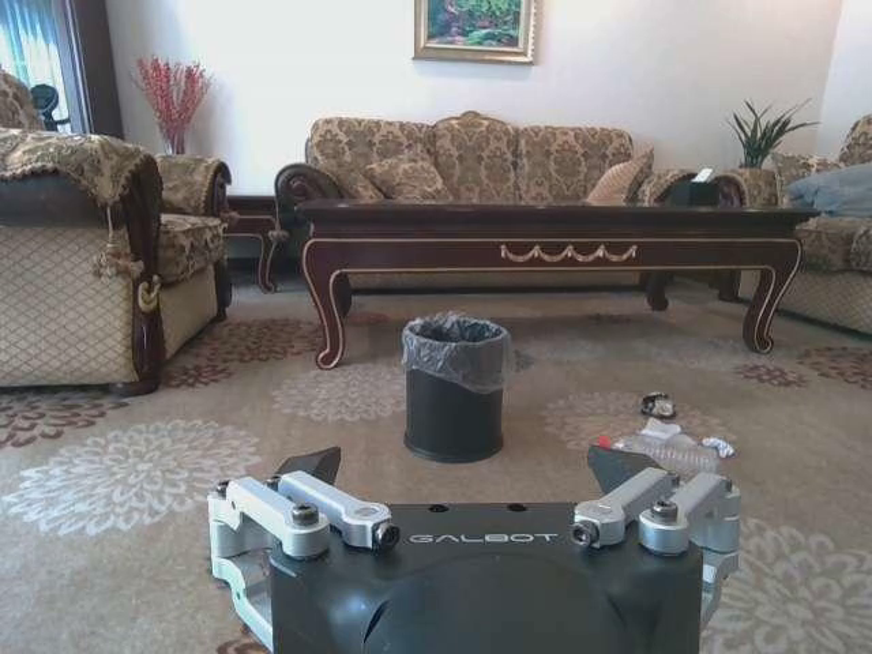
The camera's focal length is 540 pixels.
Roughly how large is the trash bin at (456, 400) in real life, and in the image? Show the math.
Actual span ≈ 32.6 cm
Opposite edges: (456, 315), (456, 461)
Apparent span = 461 − 315 = 146 px
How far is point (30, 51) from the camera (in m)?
2.811
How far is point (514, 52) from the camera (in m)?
3.458
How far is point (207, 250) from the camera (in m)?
1.799
